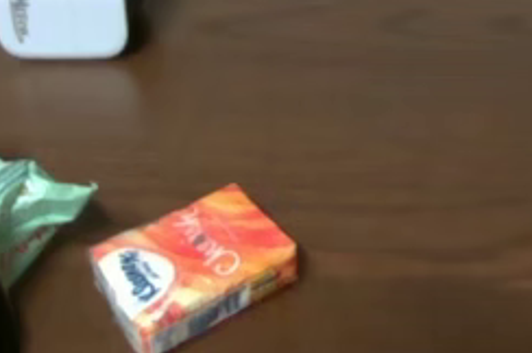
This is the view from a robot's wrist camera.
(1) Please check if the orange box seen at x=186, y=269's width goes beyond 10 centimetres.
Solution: no
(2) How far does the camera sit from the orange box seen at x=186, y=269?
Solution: 28.6 centimetres, roughly.
